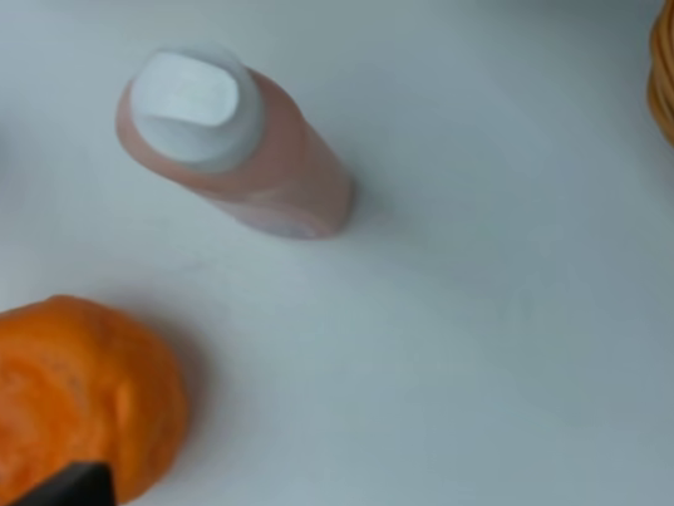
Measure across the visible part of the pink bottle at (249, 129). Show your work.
Real span ≈ 3.3 cm
Endpoints: (210, 199), (275, 84)
Span in pixels = sqrt((275 - 210)^2 + (199 - 84)^2) = 132 px
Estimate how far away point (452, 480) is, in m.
0.27
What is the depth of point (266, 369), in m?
0.27
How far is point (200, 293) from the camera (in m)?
0.27
